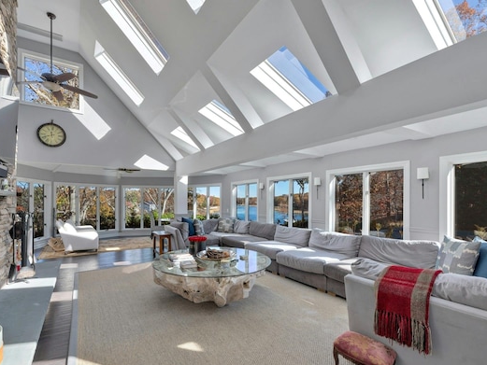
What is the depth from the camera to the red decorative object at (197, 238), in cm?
426.2
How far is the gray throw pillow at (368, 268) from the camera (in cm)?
219.3
